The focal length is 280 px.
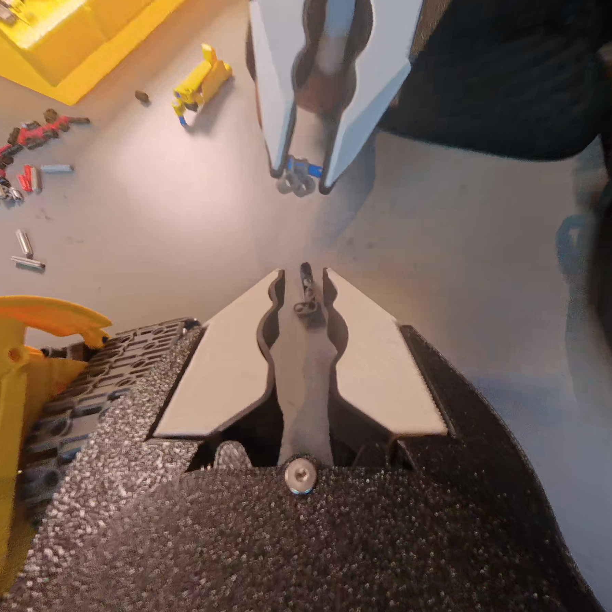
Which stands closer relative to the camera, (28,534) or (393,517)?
(393,517)

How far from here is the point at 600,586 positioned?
0.130m

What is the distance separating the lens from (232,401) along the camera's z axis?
0.232 ft

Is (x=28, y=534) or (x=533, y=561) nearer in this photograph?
(x=533, y=561)

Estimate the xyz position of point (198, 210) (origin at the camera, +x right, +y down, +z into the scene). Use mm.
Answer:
(-82, -73, 208)

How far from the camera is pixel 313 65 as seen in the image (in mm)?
161

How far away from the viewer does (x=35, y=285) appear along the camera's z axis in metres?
0.195

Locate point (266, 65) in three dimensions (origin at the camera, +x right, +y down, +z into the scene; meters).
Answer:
(-0.016, -0.097, 0.110)

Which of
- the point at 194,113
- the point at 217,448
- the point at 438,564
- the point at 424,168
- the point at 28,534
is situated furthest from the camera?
the point at 194,113

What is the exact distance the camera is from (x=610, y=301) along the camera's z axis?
0.168 m

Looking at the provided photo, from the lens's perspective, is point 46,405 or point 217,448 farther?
point 46,405

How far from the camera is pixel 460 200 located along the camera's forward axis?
198 mm

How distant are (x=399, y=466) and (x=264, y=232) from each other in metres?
0.171

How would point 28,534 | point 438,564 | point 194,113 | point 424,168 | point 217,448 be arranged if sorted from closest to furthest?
point 438,564 → point 217,448 → point 28,534 → point 424,168 → point 194,113

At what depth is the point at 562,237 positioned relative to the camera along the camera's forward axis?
185mm

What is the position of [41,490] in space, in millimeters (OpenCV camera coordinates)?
(-80, 55, 85)

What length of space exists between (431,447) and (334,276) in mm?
81

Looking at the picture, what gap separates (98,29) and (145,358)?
287 mm

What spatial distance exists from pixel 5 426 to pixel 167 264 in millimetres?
132

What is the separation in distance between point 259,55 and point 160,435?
0.140 meters

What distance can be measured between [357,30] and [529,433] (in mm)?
225

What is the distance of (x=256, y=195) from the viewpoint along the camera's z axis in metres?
0.210

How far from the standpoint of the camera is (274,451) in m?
0.155
